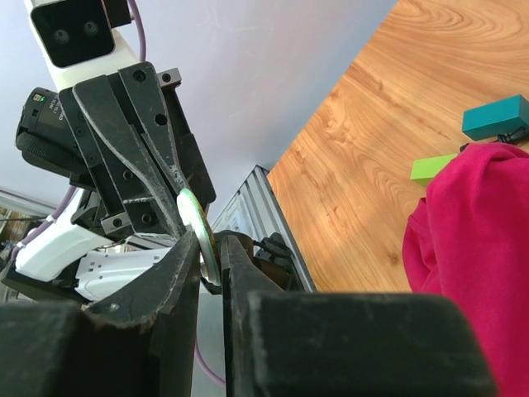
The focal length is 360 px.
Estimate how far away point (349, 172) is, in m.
0.524
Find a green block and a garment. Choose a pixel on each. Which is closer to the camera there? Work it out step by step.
Green block: at (495, 119), depth ≈ 33.7 cm
Garment: at (490, 248), depth ≈ 21.2 cm
Depths: 21.2 < 33.7
Closer to the camera: garment
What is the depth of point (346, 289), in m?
0.450
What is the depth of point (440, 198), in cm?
21.8
